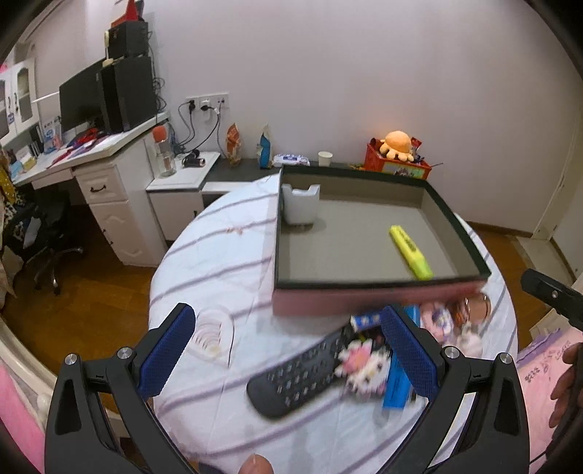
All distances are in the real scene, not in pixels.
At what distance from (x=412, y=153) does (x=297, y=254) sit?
1160 millimetres

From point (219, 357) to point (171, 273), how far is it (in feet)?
0.417

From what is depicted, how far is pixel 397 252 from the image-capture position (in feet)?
0.972

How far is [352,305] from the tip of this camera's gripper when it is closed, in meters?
0.111

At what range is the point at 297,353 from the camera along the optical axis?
19.6 centimetres

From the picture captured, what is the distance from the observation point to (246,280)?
0.257 metres

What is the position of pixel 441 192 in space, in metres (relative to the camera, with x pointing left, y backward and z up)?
(-1.119, -1.316, 0.343)

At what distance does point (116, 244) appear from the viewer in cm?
97.8

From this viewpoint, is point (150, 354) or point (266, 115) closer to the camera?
point (150, 354)

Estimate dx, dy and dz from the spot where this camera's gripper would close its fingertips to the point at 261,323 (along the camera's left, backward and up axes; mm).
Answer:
(25, -88, -51)

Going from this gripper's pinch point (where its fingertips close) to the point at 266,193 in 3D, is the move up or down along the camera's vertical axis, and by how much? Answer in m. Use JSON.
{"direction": "up", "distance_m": 0.117}

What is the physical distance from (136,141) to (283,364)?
1.069m

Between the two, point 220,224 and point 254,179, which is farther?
point 254,179

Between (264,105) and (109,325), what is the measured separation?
142.0cm

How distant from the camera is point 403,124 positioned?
103.4cm

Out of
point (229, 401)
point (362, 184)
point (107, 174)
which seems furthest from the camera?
point (107, 174)

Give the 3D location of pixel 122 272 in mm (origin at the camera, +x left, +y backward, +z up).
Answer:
(979, -1081, -196)

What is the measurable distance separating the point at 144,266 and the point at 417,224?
4.319ft

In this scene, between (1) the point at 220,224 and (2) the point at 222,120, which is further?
(2) the point at 222,120

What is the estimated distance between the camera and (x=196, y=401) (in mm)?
154

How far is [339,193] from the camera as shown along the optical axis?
1.256 feet

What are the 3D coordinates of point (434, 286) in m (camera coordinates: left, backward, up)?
(-0.161, -0.201, -0.051)

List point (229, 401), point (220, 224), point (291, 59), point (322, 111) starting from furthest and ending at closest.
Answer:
point (322, 111)
point (291, 59)
point (220, 224)
point (229, 401)

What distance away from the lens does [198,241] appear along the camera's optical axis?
296 millimetres

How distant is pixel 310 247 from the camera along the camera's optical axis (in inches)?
11.69

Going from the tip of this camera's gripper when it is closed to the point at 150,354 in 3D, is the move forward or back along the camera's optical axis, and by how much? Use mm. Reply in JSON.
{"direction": "back", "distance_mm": 66}

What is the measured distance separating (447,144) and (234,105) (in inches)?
51.63
